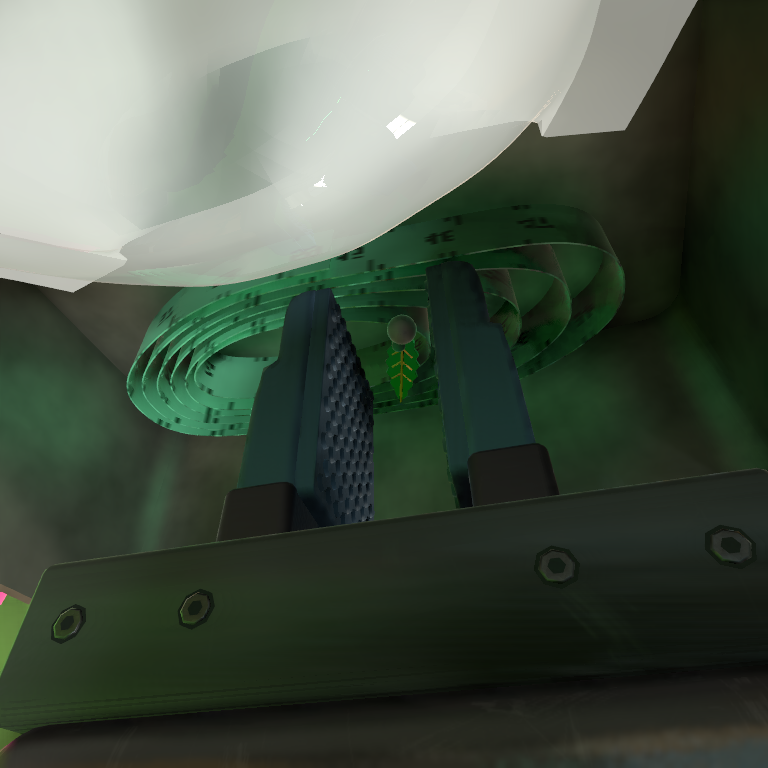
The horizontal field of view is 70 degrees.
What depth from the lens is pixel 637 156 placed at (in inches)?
5.61

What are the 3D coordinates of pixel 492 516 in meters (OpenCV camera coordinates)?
(0.013, 0.016, 0.066)

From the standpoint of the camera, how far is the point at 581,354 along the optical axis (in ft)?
0.601

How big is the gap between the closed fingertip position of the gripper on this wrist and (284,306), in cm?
3.9

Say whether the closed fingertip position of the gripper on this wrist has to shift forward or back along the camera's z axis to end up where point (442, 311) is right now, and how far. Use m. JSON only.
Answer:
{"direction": "back", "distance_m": 0.027}

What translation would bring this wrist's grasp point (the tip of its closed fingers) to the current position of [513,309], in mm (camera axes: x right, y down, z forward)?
(37, -12, 36)

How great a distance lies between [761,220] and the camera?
0.115 metres

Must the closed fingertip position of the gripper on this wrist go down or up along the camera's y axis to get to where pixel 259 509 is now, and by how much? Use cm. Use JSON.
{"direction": "down", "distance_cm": 2.9}

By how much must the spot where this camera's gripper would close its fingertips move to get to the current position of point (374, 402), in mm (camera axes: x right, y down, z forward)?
(-6, 17, 52)

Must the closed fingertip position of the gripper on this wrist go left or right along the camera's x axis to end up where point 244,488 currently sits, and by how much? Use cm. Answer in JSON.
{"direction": "left", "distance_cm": 2.5}

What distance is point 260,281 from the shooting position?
14.7cm

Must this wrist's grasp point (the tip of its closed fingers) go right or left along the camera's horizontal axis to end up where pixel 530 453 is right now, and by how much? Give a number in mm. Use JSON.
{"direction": "right", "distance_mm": 18}

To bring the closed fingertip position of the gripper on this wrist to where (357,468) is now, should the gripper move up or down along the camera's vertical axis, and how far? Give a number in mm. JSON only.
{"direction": "down", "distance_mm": 28}

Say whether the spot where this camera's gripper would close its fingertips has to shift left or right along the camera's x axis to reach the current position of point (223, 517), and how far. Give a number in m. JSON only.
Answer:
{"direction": "left", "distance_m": 0.027}

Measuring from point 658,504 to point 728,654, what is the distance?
0.053 feet

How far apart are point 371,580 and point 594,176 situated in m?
0.128

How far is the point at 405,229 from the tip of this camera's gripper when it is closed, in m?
0.040

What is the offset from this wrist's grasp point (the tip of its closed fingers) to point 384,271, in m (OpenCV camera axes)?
(-0.003, -0.020, 0.017)

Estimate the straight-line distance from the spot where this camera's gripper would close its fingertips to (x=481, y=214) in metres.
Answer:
0.048
